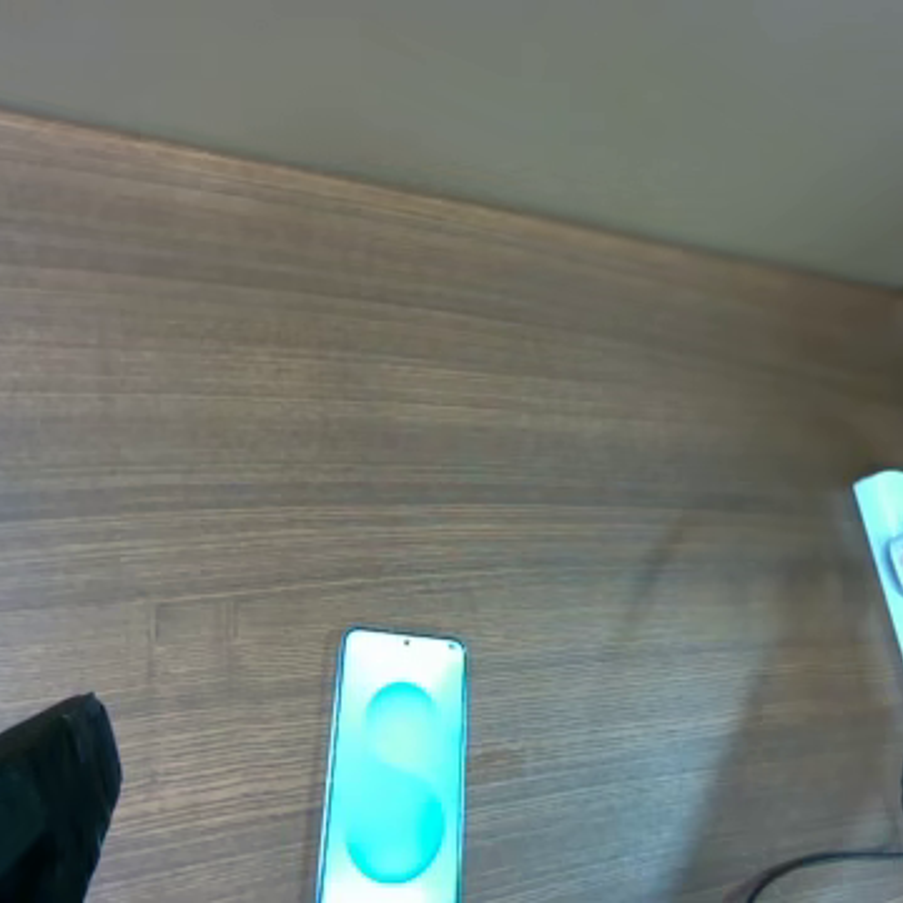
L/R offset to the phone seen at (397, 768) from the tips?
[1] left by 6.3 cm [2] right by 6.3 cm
1
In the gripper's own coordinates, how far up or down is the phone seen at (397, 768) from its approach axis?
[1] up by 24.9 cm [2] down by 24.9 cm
2
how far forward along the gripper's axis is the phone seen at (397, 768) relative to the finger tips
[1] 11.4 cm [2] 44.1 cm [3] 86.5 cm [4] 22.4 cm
4
